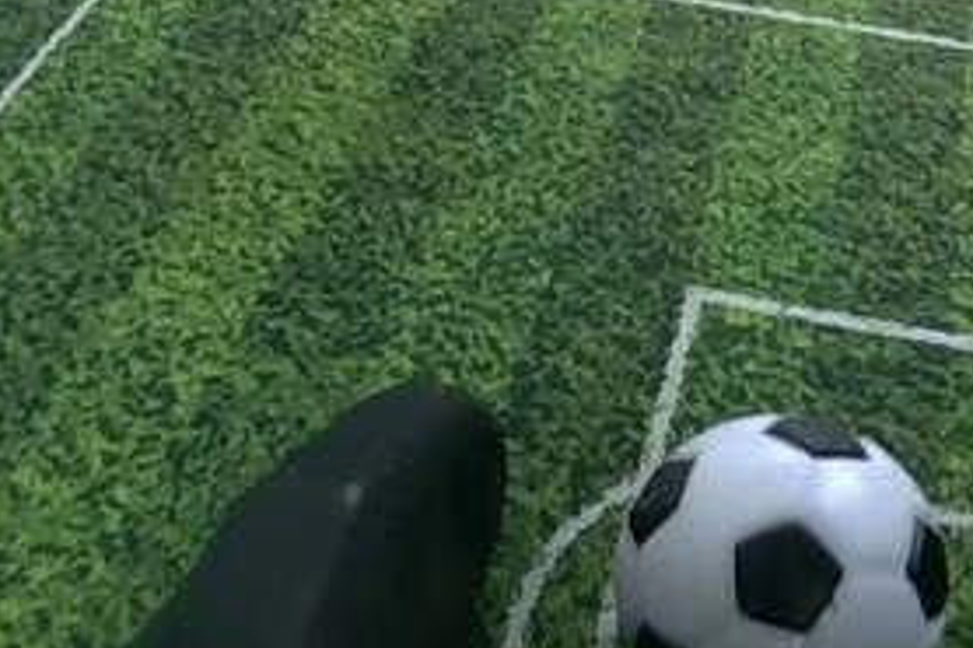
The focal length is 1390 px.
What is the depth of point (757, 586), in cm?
9.0
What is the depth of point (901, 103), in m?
0.159
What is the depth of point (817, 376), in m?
0.129
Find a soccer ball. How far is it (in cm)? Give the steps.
Location: (782, 569)
Opposite edges: (617, 584), (946, 584)
Span in pixels = 946 - 617 = 329 px
True span ~ 2.3 cm
Depth = focal length * true span / span in pixels = 1390 * 2.3 / 329 = 9.7 cm
